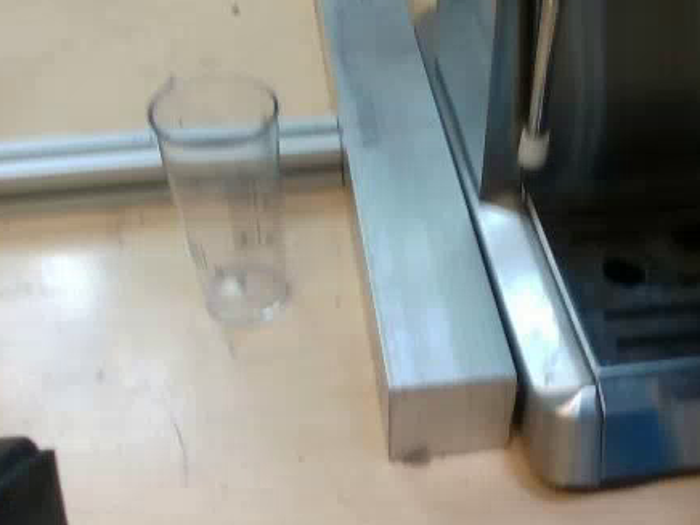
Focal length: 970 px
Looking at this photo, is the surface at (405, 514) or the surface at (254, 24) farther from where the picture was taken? The surface at (254, 24).
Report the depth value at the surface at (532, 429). About 38.2 cm.
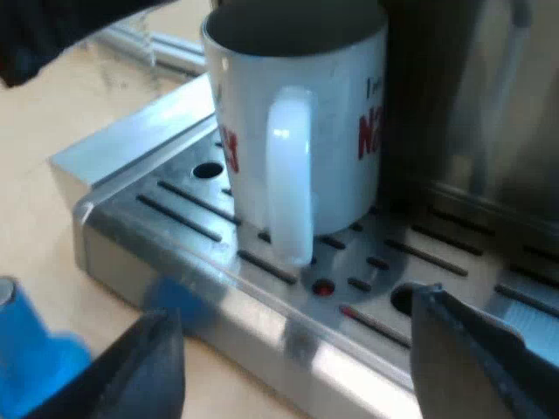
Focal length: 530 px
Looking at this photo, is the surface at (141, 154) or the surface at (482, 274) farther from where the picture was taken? The surface at (141, 154).
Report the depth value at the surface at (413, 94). About 26.6 cm.
